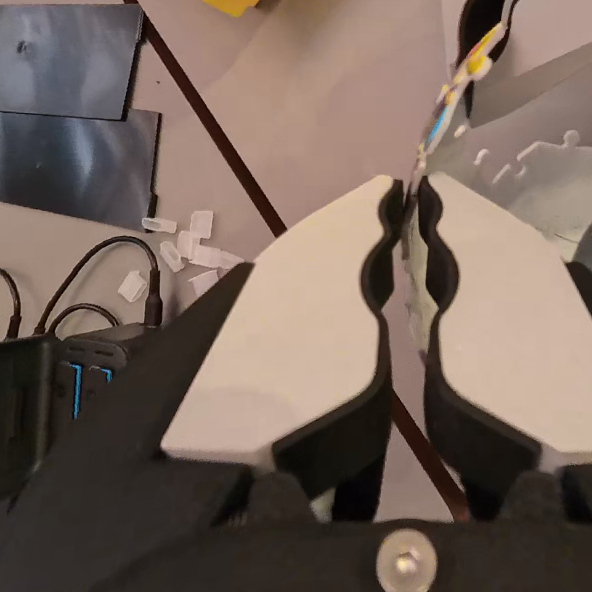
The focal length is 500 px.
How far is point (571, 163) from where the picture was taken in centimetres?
17.0

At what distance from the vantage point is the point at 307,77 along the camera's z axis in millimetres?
251

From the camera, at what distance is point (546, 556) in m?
0.049

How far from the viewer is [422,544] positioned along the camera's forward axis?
54 mm

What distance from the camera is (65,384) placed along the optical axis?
0.290 meters

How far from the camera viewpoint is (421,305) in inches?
5.63

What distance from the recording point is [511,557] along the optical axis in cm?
5.0

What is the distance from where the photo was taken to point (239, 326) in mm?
87

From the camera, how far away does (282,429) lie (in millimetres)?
71
